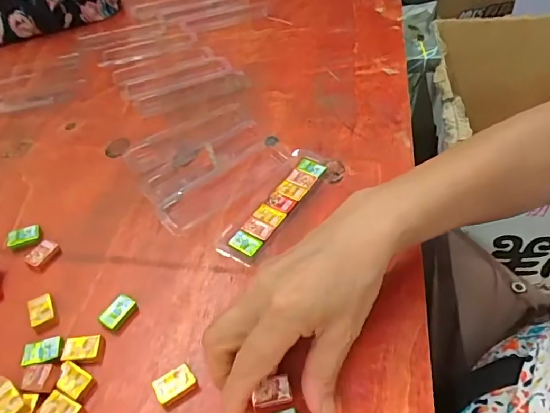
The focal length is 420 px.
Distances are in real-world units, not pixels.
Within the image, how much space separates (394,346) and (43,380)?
23.4cm

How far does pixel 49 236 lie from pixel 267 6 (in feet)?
1.51

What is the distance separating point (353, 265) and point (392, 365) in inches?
3.41

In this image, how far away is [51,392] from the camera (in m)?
0.28

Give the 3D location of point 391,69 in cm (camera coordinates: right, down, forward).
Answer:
(14.2, -16.7, 51.2)

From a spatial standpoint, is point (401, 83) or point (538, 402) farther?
point (401, 83)

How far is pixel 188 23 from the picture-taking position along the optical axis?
627 millimetres

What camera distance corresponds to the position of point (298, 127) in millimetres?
453

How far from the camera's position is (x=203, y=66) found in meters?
0.54

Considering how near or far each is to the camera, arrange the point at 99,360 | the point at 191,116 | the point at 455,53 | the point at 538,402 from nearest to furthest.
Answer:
the point at 538,402 → the point at 99,360 → the point at 191,116 → the point at 455,53

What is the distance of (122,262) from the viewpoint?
0.35 metres

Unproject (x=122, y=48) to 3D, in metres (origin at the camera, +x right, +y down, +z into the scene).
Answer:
(-0.211, -0.217, 0.583)

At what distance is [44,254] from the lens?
35.3cm

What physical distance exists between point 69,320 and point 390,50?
1.547 feet

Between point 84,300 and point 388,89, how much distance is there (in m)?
0.38

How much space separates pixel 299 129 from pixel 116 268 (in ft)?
0.76

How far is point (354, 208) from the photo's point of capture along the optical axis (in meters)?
0.27

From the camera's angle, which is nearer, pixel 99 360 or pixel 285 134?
pixel 99 360

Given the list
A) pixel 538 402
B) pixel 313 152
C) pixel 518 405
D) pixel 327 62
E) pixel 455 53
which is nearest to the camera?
pixel 538 402

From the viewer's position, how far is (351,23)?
0.59 m

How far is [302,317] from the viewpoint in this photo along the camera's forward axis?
23.1 centimetres

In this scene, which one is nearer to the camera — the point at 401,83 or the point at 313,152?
the point at 313,152

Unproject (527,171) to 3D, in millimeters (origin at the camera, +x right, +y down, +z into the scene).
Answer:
(170, -23, 285)
